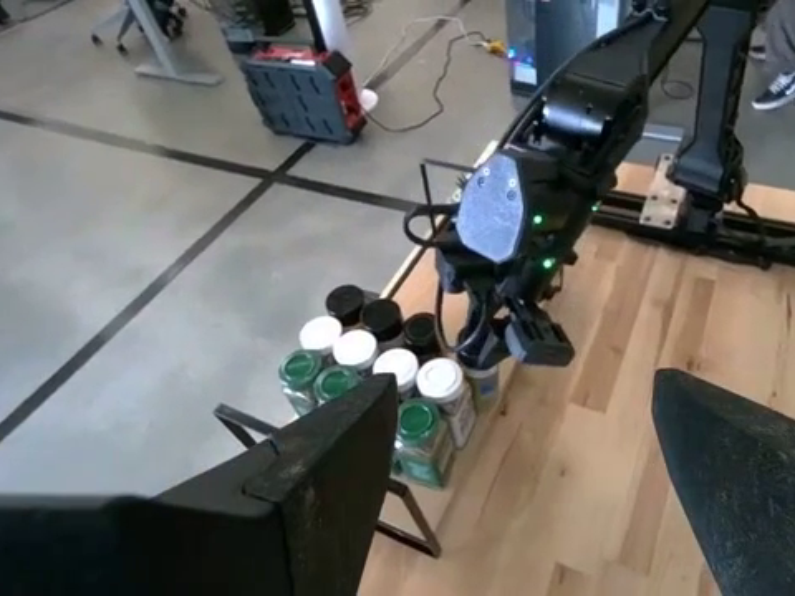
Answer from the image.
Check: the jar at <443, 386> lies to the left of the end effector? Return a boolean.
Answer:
True
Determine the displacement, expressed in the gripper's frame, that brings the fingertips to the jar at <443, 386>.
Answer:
Left by 3.8 centimetres; down by 19.4 centimetres; forward by 35.5 centimetres
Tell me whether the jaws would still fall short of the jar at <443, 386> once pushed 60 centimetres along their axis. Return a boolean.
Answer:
False
